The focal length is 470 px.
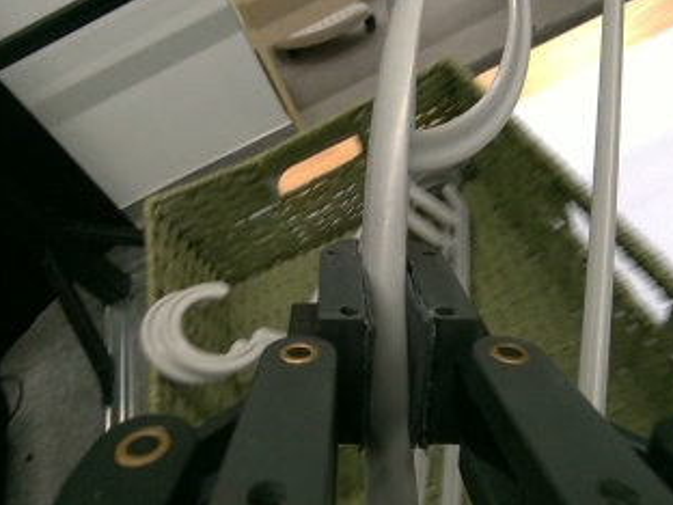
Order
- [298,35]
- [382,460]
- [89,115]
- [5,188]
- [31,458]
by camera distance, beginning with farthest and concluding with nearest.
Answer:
[298,35]
[89,115]
[31,458]
[5,188]
[382,460]

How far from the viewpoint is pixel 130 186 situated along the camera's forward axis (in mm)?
1463

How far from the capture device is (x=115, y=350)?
1.268 m

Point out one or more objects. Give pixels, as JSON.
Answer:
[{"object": "hanger", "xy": [391, 210]}]

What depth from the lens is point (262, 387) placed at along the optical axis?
0.211 feet

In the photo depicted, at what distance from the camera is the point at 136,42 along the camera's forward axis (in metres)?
1.216

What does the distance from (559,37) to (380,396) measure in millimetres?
577

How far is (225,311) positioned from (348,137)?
18.0 centimetres

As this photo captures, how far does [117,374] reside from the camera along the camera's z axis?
3.996ft

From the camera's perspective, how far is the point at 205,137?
1.452 meters

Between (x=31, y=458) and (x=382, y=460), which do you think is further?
(x=31, y=458)

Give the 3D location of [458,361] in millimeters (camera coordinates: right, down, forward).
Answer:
(20, 18, 78)

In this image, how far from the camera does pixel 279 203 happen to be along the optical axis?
390 mm

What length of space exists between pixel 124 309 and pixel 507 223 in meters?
1.247

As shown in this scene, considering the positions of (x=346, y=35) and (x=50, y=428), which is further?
(x=346, y=35)

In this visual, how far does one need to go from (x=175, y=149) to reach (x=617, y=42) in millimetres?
1413

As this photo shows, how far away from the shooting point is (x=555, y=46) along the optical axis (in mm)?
525

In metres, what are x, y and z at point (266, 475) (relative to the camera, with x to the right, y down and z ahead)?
(-0.008, 0.024, 0.050)
